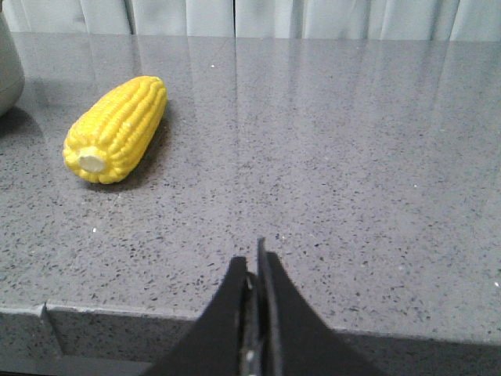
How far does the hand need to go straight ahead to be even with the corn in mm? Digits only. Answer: 150
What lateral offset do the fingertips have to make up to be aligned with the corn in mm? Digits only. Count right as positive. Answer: -98
